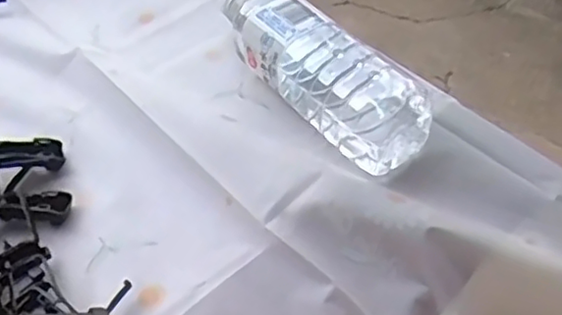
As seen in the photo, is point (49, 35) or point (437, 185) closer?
point (437, 185)

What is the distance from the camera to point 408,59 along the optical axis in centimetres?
143.0

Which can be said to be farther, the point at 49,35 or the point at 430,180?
the point at 49,35

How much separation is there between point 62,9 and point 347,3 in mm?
1007

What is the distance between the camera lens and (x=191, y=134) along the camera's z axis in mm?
452

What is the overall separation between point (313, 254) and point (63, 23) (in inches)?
12.97

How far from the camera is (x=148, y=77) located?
514 mm

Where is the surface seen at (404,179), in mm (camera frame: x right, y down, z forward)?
(83, 15, 429)

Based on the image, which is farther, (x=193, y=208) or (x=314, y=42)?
(x=314, y=42)

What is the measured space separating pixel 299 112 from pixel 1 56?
26.1 centimetres

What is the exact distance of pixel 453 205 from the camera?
410 mm

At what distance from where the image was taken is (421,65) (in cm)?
141.2

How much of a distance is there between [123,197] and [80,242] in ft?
0.14

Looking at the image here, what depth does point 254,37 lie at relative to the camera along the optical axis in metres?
0.48

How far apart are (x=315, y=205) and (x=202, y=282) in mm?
84

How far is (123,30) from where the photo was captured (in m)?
0.56

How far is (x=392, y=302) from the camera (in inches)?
14.77

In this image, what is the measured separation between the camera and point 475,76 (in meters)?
1.31

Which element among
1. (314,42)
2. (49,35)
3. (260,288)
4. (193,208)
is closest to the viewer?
(260,288)

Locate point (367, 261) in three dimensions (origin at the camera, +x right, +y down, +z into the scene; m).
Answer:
(0.053, 0.064, 0.390)

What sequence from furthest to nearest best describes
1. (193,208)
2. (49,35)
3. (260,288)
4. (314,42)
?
(49,35) → (314,42) → (193,208) → (260,288)

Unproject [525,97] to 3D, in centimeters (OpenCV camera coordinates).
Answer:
(48.4, -11.9, 125.8)

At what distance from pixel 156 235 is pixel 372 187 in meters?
0.14
